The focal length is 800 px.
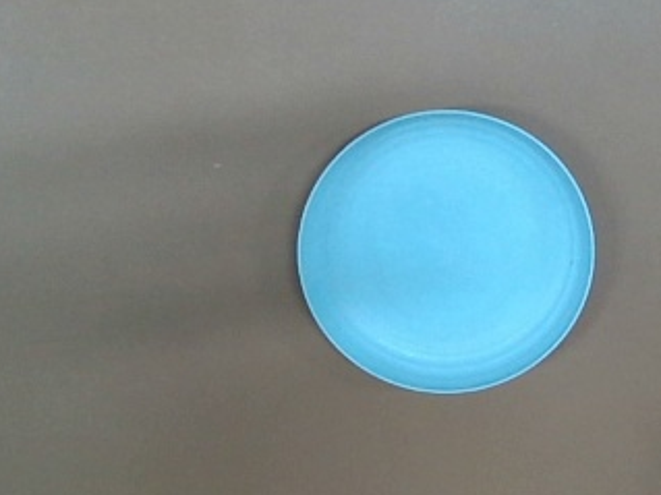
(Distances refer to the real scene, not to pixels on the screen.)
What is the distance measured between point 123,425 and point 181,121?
0.239 m

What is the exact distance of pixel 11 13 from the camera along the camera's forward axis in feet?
1.836

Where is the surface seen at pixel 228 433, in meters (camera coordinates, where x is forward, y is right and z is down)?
(0.626, -0.075, 0.141)

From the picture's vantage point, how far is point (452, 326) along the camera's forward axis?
0.571 m

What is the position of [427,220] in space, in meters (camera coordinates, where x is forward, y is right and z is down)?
(0.555, 0.068, -0.019)

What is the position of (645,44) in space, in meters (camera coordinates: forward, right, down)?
(0.503, 0.206, -0.134)

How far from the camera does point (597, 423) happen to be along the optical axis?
582 millimetres

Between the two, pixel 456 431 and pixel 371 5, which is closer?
pixel 371 5

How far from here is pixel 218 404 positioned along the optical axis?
62.0 cm

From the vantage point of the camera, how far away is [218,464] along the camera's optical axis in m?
0.634

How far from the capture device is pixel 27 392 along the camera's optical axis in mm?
639

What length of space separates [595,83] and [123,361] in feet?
1.294

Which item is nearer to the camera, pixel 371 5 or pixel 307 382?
pixel 371 5

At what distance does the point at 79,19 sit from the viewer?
1.819ft

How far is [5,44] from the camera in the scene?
1.858 feet

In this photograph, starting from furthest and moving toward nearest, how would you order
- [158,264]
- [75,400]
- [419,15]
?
1. [75,400]
2. [158,264]
3. [419,15]

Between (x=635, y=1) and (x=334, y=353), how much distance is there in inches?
12.66

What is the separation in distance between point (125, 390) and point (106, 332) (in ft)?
0.155

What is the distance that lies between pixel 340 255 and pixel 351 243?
0.46 inches

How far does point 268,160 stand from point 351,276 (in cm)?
9.9

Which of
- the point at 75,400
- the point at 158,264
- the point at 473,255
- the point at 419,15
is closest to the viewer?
the point at 419,15

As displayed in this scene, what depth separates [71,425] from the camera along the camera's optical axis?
64.2cm
